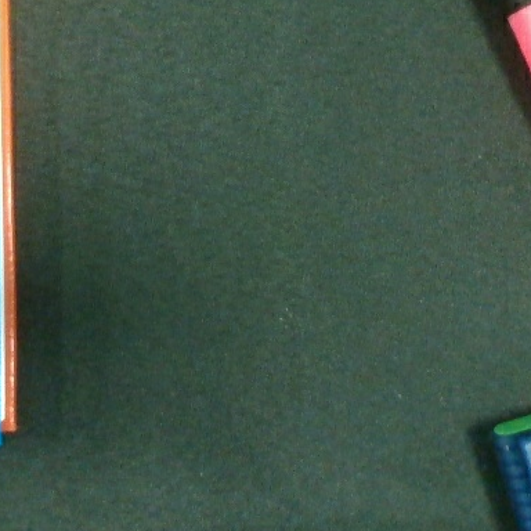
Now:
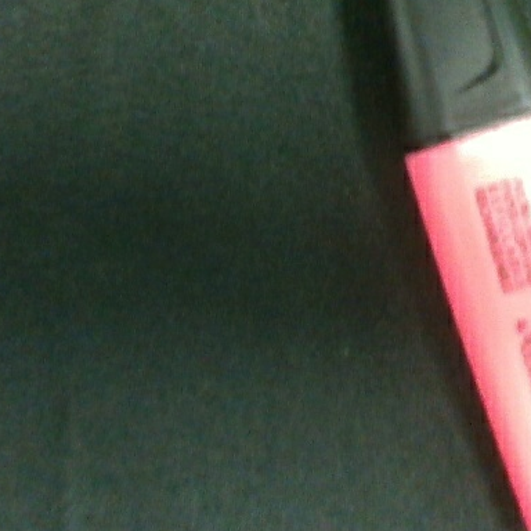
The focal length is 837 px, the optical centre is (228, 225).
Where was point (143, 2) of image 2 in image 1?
out of view
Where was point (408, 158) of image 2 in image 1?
[510, 16]
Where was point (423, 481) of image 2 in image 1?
out of view
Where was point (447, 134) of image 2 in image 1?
out of view
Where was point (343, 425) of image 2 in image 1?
[483, 206]
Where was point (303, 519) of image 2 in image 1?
[464, 271]
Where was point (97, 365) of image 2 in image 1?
[313, 187]
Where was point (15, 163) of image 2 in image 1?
[242, 59]
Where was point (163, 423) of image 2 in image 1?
[362, 220]
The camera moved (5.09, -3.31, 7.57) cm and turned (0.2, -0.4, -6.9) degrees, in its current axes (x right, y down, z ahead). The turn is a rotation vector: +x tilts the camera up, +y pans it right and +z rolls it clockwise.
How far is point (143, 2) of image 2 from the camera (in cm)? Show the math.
In image 1: out of view, so can't triangulate
Depth by eye ≈ 15.7 cm
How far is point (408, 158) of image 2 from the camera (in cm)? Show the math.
In image 1: (510, 16)
Lens distortion: small
With the camera's turn undone = (510, 16) rotated by (-0.2, 0.4, 6.9) degrees = (539, 54)
Disparity in x = 539 − 408 = 131 px
Pixels from centre = 539 − 228 = 311 px
Depth = (focal length × move right − pixels from centre × move ahead) / disparity = (837 × 5.09 − 311 × 7.57) / 131 = (4260.33 − 2354.27) / 131 = 1906.06 / 131 = 14.6 cm
